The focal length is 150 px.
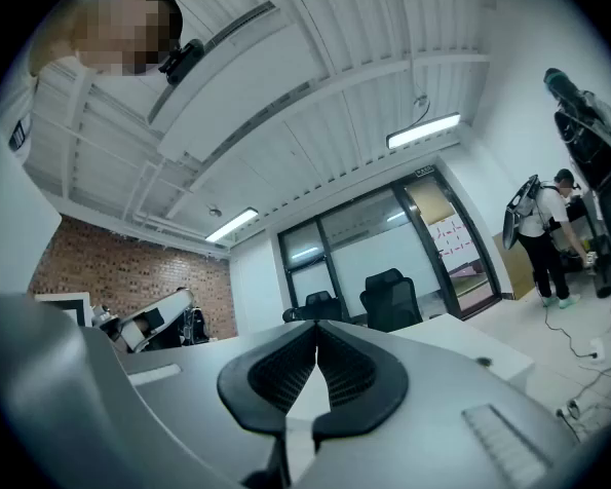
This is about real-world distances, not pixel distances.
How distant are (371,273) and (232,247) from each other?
3163 mm

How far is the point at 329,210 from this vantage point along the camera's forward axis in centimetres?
311.8

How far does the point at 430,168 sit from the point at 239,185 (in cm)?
325.3

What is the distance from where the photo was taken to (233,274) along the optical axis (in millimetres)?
3400

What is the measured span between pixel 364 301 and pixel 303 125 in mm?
2116

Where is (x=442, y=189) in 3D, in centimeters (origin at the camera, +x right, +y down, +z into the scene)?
(247.3, -102.2, 215.3)

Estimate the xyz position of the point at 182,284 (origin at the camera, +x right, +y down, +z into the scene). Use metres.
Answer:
(-2.304, 0.723, 2.441)

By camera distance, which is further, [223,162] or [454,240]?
[454,240]

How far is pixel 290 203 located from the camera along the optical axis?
119.61 inches

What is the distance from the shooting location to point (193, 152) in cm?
126.3

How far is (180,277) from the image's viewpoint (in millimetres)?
2451

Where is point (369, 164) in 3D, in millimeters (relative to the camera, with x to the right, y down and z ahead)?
(1122, -1432, 2464)

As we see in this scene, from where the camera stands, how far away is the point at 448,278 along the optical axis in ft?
6.074

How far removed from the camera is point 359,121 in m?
1.684

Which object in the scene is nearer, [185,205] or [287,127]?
[287,127]

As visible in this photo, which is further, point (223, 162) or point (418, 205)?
point (418, 205)

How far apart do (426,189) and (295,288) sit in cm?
314.1

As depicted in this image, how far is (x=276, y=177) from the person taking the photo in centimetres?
233.4

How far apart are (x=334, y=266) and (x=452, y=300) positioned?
2.076m

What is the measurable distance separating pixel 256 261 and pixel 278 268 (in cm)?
55.5

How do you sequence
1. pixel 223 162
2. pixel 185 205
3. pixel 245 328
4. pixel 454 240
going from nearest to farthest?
pixel 223 162 < pixel 454 240 < pixel 185 205 < pixel 245 328

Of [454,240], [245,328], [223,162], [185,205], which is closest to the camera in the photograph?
[223,162]

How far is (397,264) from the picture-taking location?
2.287 metres
